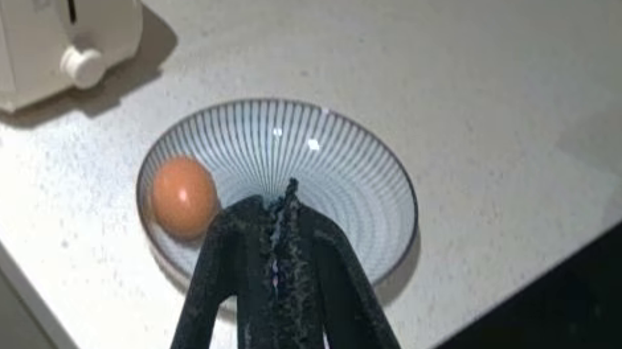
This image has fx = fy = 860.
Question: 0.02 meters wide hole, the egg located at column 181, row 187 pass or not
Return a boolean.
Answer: false

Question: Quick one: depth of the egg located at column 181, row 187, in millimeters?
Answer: 528

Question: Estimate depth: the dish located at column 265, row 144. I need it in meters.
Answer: 0.597

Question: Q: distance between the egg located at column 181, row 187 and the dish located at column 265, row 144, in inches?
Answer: 3.8

